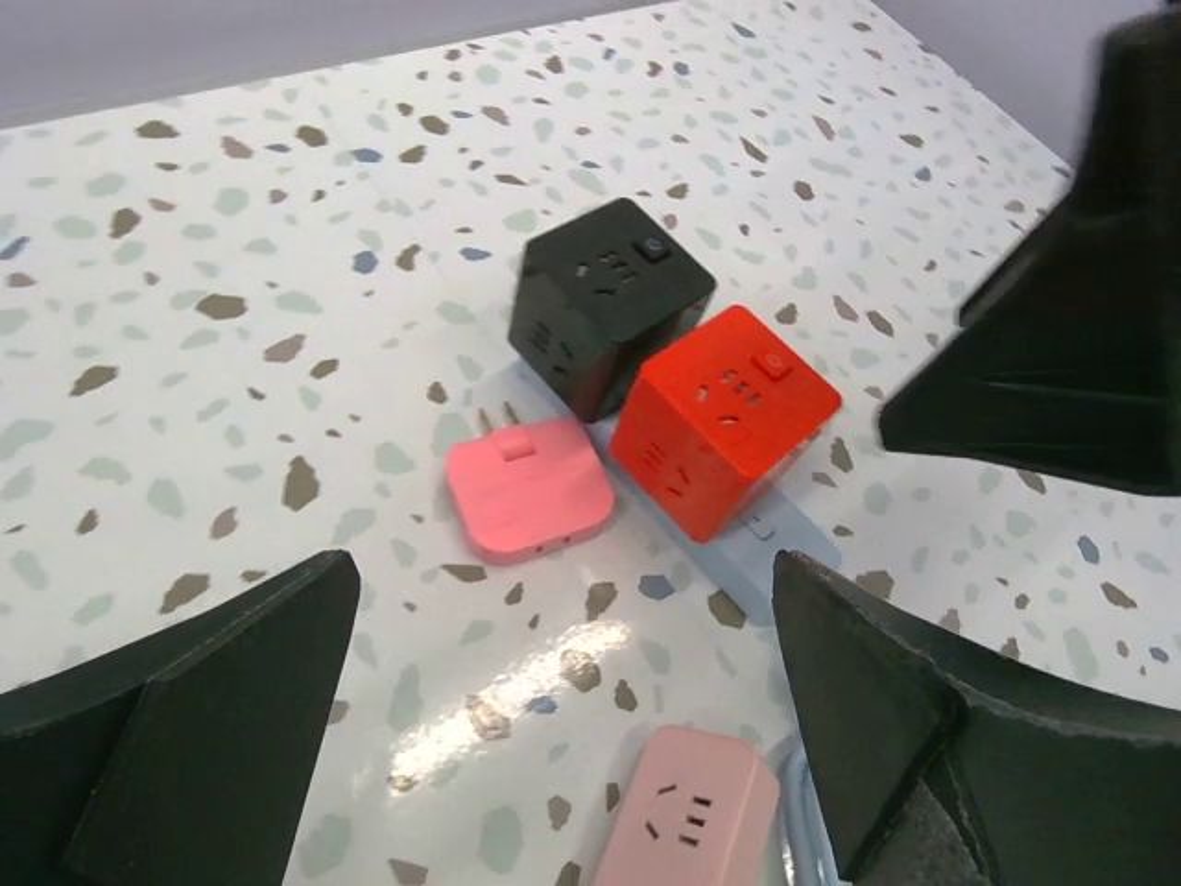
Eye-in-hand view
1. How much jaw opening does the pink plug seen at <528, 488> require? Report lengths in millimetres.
65mm
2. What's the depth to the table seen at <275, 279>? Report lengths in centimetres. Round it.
35cm
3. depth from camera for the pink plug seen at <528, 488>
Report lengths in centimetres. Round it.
30cm
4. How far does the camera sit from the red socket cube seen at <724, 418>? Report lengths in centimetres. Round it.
26cm
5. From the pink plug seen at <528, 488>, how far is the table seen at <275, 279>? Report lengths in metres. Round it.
0.17m
